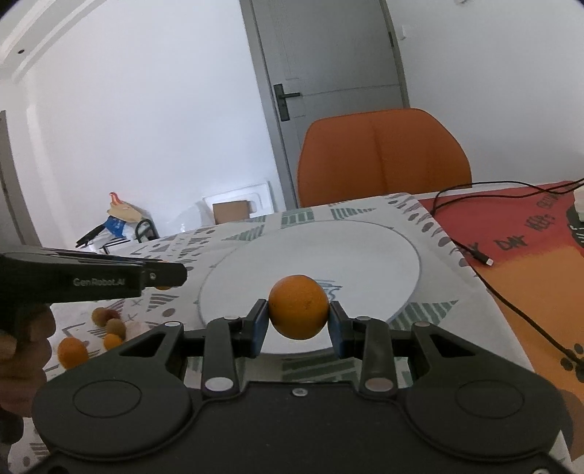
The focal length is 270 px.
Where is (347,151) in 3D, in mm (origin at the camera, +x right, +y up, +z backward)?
(128, 245, -709)

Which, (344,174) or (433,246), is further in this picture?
(344,174)

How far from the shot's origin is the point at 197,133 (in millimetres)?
1597

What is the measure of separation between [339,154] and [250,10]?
4.509 ft

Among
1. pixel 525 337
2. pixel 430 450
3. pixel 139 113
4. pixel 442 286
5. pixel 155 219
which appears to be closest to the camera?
pixel 430 450

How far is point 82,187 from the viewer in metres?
1.738

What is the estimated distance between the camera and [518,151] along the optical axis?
2.128 feet

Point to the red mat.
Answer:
(529, 255)

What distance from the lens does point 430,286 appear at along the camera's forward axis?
0.238 metres

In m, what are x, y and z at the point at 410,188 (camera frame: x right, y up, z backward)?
(0.310, 0.147, -0.712)

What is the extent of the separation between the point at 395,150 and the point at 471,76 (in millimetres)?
555

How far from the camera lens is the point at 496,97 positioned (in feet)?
2.179

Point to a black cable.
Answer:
[518, 311]

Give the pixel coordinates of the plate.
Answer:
(365, 248)

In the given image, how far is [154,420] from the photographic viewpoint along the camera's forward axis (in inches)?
1.57

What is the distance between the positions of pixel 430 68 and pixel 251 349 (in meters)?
1.485

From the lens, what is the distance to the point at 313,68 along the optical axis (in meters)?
1.406

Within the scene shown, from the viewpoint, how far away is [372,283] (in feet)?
0.826

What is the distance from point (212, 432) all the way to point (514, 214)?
0.474m

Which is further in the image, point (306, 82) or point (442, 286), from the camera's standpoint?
point (306, 82)
